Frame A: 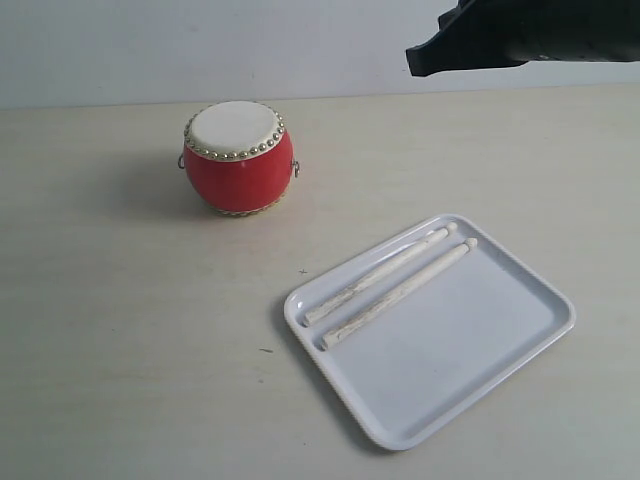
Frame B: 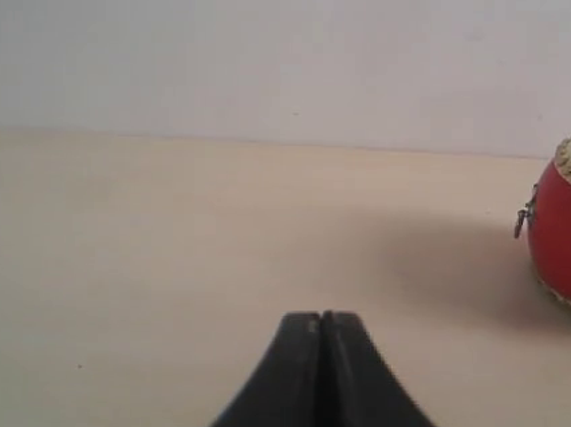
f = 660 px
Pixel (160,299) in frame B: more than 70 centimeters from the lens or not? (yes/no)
no

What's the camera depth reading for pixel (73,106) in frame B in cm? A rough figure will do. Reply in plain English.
The distance between the lens and pixel (73,106) in frame B is 71 centimeters.

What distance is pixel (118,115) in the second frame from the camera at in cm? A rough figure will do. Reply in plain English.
Pixel (118,115) in the second frame has a depth from the camera of 71 centimeters.

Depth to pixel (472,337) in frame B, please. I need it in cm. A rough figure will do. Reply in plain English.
Looking through the camera, pixel (472,337) in frame B is about 44 centimeters away.

